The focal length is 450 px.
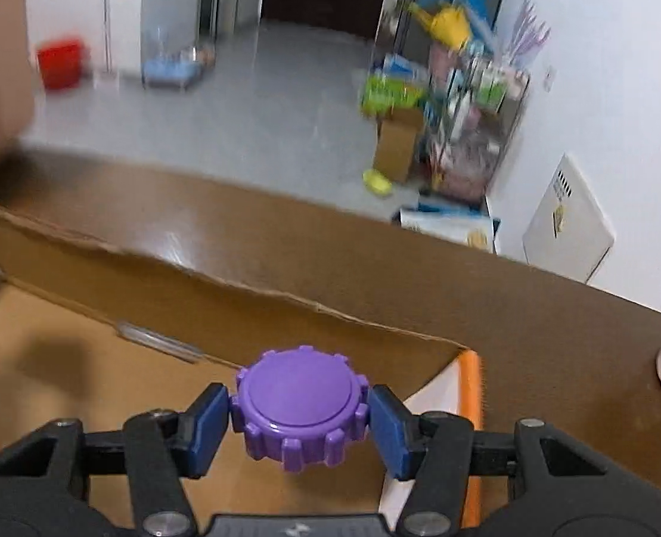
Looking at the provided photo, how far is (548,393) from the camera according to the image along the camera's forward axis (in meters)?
0.282

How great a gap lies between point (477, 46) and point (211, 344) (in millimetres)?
2026

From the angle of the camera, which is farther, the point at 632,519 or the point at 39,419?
the point at 39,419

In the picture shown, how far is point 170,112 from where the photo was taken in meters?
2.222

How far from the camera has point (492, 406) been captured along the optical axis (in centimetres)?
26.6

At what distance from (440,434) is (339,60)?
12.070 feet

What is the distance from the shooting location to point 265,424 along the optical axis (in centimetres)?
12.9

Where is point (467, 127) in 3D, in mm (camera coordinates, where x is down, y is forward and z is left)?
(-582, 1708, -570)

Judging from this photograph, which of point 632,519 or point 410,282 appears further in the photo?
point 410,282

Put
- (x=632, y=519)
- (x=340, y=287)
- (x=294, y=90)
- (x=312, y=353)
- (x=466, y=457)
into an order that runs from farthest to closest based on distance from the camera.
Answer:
(x=294, y=90), (x=340, y=287), (x=312, y=353), (x=466, y=457), (x=632, y=519)

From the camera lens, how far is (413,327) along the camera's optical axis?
0.307m

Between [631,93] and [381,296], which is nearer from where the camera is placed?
[381,296]

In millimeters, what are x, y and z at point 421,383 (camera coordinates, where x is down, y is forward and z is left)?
(59, 222, -48)

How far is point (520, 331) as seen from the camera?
12.72 inches

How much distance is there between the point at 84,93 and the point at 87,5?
1.907 ft

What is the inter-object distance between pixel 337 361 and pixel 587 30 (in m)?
1.449

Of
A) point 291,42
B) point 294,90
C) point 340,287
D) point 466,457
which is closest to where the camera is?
point 466,457

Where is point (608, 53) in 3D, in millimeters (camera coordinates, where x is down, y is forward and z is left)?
(-593, 936, -772)

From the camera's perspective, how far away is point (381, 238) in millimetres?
375

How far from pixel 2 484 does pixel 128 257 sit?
175mm

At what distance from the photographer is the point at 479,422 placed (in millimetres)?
172

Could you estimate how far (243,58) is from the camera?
306.0cm

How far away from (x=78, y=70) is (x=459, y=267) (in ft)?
9.389
